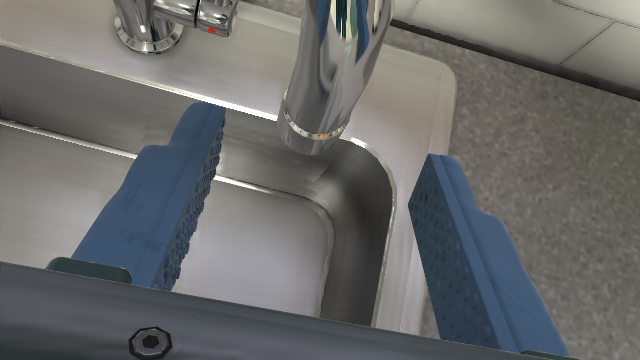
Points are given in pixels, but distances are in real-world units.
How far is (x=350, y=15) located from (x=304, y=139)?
0.07 metres

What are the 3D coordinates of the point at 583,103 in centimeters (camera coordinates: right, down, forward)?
(24.9, -7.2, 47.5)

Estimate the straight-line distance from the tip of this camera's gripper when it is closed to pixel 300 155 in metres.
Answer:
0.32

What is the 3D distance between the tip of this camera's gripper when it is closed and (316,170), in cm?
34.5

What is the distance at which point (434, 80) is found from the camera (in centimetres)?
45.0

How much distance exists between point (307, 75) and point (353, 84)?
0.044ft

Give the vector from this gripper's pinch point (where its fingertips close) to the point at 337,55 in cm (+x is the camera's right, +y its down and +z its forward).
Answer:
(0.4, -2.5, -2.5)

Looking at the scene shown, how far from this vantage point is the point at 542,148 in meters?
0.45

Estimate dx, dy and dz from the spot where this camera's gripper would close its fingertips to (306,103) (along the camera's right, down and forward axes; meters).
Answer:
(-0.005, -0.017, 0.003)

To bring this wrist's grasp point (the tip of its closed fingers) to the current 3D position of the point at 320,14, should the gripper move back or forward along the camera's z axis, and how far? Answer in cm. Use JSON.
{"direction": "back", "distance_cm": 3.4}

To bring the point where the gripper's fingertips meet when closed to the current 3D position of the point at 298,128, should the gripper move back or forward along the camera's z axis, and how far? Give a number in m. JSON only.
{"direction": "forward", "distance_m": 0.022}

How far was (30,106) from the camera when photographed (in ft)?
1.63

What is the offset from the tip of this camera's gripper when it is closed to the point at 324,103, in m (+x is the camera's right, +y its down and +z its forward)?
(0.001, -0.016, -0.002)

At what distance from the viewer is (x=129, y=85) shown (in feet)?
1.35

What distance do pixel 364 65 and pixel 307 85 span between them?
0.066 feet

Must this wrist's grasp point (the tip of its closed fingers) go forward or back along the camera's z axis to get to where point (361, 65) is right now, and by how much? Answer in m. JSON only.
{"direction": "back", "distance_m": 0.019}

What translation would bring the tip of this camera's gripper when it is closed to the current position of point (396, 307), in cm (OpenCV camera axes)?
(5.9, 10.5, 23.7)

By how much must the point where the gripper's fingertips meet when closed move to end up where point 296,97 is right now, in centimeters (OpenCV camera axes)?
(-0.8, -2.0, 0.6)

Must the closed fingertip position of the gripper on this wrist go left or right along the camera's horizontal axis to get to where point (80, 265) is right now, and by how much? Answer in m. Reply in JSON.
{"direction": "left", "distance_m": 0.037}

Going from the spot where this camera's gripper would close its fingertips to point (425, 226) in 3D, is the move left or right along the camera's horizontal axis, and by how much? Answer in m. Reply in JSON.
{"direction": "right", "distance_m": 0.028}
